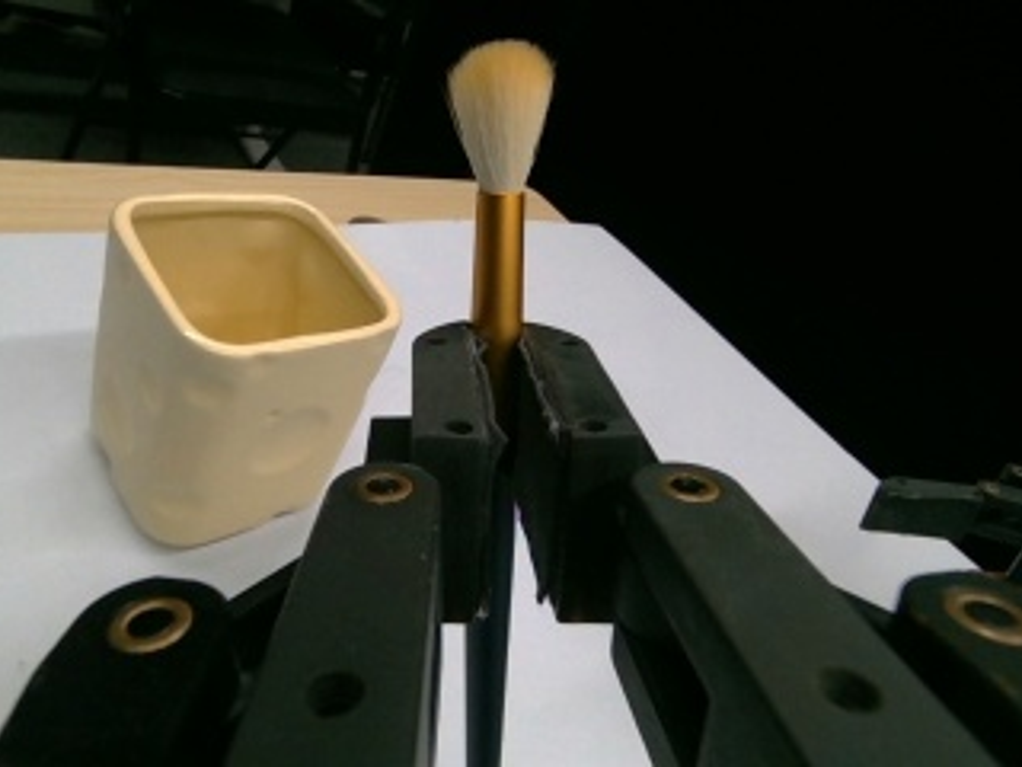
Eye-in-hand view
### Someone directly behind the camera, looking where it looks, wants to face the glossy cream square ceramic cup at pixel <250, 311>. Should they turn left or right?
left

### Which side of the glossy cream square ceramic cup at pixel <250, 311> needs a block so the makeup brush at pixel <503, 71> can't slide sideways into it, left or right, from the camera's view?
right

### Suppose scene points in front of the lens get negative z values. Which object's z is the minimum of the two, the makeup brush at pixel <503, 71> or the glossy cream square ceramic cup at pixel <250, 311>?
the glossy cream square ceramic cup

